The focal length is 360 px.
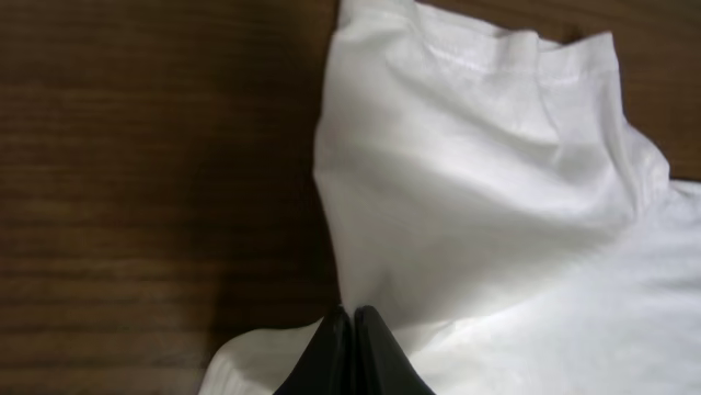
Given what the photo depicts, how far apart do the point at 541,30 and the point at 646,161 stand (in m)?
0.096

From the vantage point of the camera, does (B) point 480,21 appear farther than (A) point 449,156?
Yes

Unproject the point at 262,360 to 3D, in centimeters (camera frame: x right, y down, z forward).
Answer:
(-3.7, 6.6, 14.5)

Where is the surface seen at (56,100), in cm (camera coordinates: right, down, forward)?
(-11.9, -3.9, 14.1)

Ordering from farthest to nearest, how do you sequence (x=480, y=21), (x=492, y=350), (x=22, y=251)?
(x=480, y=21)
(x=492, y=350)
(x=22, y=251)

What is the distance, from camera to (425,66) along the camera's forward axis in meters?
0.177

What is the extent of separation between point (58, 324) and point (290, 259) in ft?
0.295

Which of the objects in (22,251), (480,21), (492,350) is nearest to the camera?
(22,251)

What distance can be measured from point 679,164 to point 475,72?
14.7 centimetres

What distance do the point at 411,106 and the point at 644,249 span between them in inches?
6.11

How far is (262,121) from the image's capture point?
0.160 metres

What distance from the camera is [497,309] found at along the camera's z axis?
0.565ft

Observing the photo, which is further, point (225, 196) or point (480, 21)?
point (480, 21)

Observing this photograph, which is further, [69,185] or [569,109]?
[569,109]

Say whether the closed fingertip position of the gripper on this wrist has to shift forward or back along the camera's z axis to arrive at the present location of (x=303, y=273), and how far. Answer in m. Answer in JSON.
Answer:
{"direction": "forward", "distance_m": 0.061}

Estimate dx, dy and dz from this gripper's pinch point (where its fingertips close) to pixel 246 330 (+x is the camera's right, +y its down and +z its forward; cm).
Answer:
(-4.4, 2.2, 5.4)

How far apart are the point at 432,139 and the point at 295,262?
0.085 meters

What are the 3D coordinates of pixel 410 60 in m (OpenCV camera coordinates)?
(0.028, -0.067, 0.174)

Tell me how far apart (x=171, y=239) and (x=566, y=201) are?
191 millimetres

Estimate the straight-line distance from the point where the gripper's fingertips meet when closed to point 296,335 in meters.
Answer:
0.066

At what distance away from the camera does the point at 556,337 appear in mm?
179

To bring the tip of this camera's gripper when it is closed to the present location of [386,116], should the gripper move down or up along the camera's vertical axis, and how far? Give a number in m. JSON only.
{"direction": "up", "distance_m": 0.071}

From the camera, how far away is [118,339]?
0.451 feet

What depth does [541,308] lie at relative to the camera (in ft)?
0.586

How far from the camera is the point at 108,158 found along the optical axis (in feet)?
0.471

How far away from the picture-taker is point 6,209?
13.4 cm

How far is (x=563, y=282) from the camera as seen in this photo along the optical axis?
0.181 m
